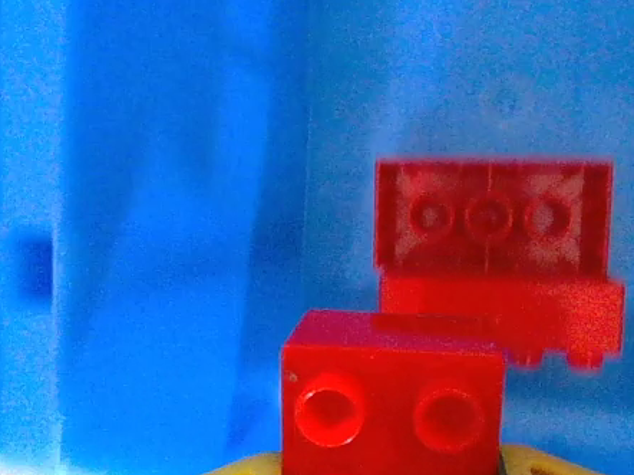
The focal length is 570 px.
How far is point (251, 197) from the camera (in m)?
0.150
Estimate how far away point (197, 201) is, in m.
0.125
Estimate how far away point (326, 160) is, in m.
0.183
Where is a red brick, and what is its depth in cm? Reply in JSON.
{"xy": [388, 468], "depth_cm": 7.9}
